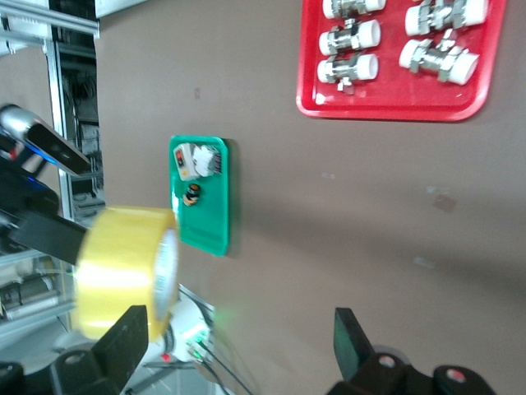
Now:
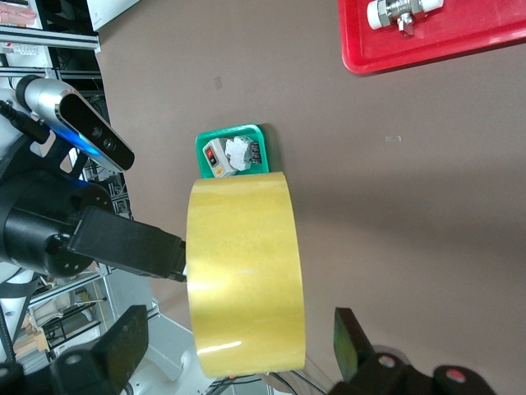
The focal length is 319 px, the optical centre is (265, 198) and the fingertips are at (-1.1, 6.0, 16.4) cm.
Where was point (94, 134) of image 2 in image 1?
[53, 149]
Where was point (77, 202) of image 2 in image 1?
[28, 202]
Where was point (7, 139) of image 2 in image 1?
out of view
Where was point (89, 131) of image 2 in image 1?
[49, 147]
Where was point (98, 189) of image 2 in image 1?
[48, 192]
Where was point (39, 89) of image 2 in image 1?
[13, 116]
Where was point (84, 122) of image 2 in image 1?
[45, 141]
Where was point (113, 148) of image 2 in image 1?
[70, 159]
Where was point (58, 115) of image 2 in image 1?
[24, 137]
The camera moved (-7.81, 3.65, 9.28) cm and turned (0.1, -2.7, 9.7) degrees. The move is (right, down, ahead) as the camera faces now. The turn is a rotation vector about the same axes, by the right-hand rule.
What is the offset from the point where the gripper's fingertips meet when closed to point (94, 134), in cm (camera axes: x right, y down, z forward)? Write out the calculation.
Match in image 1: (53, 149)
Lens distortion: small
Corrected for the turn = (53, 149) rotated by (-0.1, 2.7, -9.7) degrees = (69, 185)
Shift in y = 185 - 134 = 51 px
Pixels from centre = 185 - 198 = -13 px
Depth = (focal length * move down - pixels from centre * move ahead) / shift = (319 * 3.65 - (-13) * 9.28) / 51 = (1164.35 - (-120.64)) / 51 = 1284.99 / 51 = 25.2 cm
Right of the camera ~ -13.7 cm
Down from the camera ~ -5.1 cm
Offset = (right, down, depth) - fingertips = (-13.7, -5.1, 25.2) - (-1.1, 6.0, 16.4) = (-12.6, -11.1, 8.8) cm
Between the fingers? no
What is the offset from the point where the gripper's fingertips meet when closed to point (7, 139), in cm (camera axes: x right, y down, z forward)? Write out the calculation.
Match in image 1: out of view, so can't triangulate
Depth ~ 21.3 cm
Right of the camera ~ -17.4 cm
Down from the camera ~ -4.0 cm
Offset = (right, down, depth) - fingertips = (-17.4, -4.0, 21.3) - (-1.1, 6.0, 16.4) = (-16.3, -10.0, 4.9) cm
Between the fingers? no
